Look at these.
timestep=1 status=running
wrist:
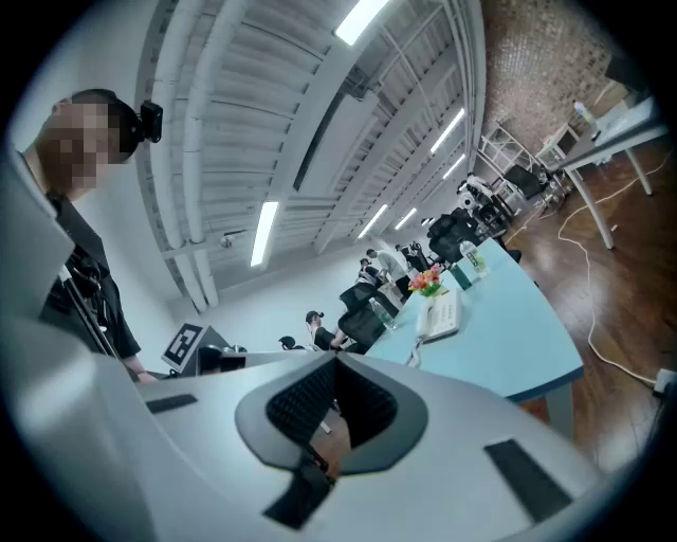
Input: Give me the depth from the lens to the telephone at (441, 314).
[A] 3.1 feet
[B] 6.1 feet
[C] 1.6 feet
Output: [C]
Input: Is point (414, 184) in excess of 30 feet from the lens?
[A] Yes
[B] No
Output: [B]
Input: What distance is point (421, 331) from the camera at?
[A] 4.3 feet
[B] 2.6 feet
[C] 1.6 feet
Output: [C]
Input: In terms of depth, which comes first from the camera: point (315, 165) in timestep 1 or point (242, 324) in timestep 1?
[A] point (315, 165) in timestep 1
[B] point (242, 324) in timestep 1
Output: [A]
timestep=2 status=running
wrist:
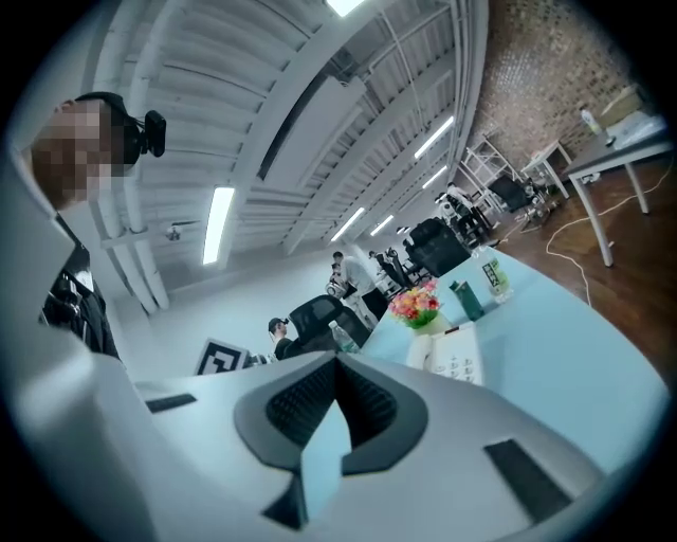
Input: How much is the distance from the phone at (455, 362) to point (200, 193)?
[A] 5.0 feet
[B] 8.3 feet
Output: [B]
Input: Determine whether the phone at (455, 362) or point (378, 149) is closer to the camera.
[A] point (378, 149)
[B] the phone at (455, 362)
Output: [B]
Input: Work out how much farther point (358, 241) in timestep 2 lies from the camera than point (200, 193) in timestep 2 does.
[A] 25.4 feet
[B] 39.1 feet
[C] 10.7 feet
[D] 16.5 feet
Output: [C]
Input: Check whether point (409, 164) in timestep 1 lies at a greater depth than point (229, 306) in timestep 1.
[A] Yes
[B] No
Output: [A]
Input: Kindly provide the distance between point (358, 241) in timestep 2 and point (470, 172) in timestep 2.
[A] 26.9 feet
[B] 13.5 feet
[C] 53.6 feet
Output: [B]
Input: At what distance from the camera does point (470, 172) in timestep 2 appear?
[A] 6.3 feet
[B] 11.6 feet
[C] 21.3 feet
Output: [B]
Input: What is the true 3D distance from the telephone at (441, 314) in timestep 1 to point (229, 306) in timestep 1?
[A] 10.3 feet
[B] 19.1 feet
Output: [A]
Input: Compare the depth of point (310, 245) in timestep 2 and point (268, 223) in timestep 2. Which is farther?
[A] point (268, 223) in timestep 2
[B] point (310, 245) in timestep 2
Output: [B]
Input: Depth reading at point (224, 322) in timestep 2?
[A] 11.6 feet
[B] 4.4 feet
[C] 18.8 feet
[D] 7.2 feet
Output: [D]
